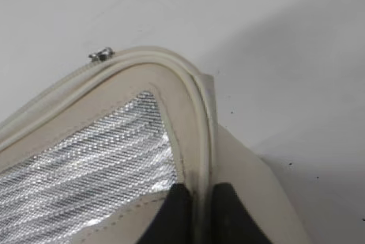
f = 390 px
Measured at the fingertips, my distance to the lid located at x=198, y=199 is 1.2 cm.
